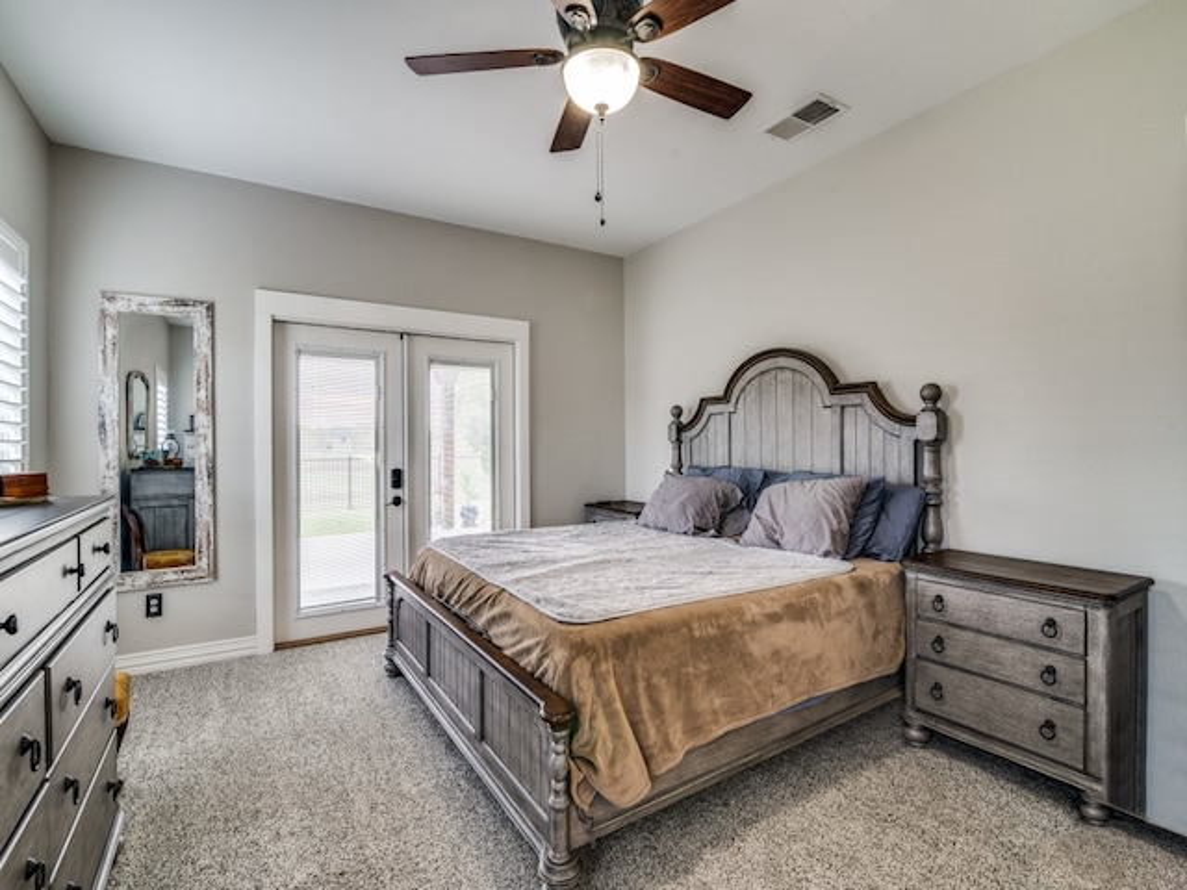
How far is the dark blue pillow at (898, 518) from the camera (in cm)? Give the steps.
Edges: (910, 485), (884, 561)
Actual span ≈ 38.0 cm
Span in pixels = √((910 − 884)² + (561 − 485)²) = 80 px
Focal length ≈ 590 px
Depth = focal length × actual span ÷ span in pixels = 590 × 38.0 ÷ 80 = 280.2 cm
